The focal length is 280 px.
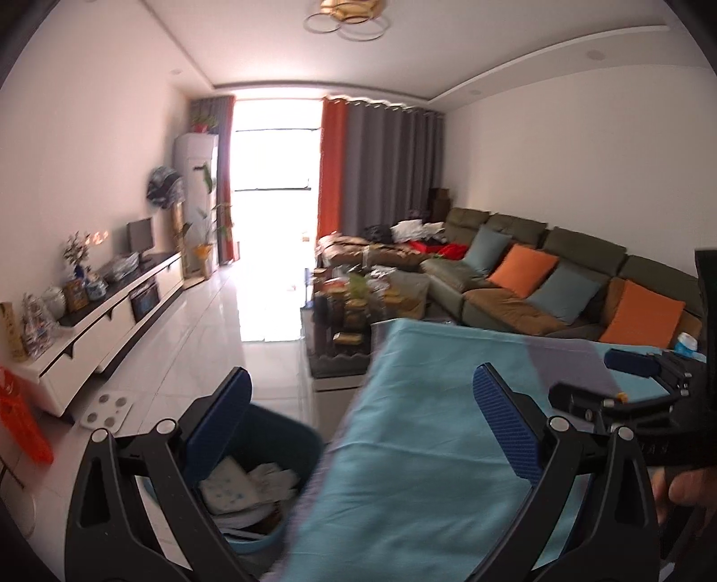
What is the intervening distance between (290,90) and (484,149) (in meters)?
2.529

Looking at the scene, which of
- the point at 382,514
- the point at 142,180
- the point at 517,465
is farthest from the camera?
the point at 142,180

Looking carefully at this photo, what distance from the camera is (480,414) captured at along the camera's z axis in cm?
27.2

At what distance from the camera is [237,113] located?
9.850ft

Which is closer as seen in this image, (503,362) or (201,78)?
(503,362)

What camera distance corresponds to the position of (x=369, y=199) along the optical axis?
3729 millimetres

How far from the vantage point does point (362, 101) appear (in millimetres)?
3195

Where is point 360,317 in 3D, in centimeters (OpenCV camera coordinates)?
(-0.3, 11.1, 111.1)

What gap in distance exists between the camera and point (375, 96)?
3.059 meters

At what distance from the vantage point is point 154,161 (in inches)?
82.76

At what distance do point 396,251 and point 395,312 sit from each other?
161.8 cm

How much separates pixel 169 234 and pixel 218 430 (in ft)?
11.319

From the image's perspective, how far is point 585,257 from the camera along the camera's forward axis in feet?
4.674

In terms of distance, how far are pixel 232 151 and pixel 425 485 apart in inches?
155.65

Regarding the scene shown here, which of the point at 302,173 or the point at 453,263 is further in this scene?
the point at 302,173

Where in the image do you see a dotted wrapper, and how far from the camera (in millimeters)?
(229, 488), 276 millimeters

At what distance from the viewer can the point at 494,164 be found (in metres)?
2.644

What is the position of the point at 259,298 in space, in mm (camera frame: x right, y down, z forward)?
(-959, 86, 2479)
